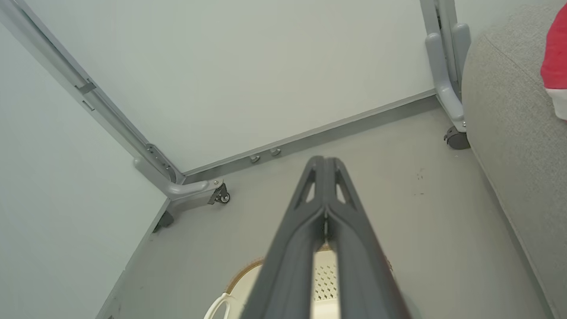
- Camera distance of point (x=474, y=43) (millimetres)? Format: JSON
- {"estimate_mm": 425}
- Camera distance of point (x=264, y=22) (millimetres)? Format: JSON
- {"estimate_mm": 730}
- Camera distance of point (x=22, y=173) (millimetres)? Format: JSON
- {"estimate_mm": 680}
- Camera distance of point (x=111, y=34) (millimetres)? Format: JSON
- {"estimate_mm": 816}
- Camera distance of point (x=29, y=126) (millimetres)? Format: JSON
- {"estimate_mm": 715}
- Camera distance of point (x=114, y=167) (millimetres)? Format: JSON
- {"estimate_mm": 876}
